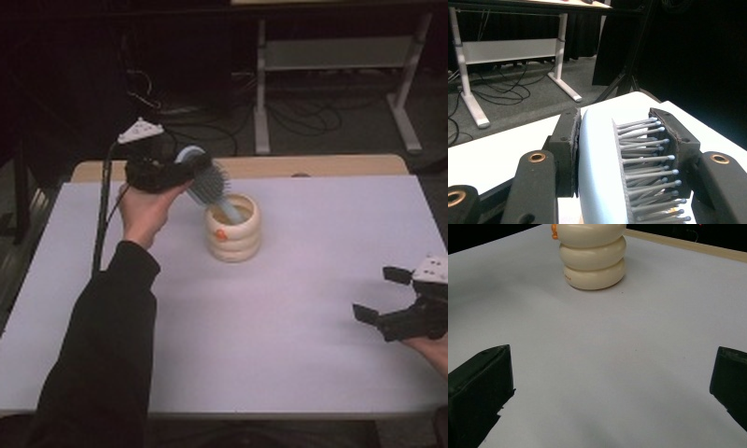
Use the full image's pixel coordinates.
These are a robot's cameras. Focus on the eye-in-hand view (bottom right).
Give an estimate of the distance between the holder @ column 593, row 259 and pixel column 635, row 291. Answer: Around 77 mm.
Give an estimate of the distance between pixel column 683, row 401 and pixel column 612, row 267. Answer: Around 206 mm.
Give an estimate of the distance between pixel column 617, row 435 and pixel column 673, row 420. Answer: Around 47 mm.
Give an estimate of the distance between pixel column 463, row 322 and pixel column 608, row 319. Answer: Around 212 mm.
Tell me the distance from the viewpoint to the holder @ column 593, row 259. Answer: 279 mm, roughly.
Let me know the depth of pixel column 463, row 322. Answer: Estimated at 289 mm.
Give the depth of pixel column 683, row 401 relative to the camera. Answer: Roughly 174 mm from the viewpoint.
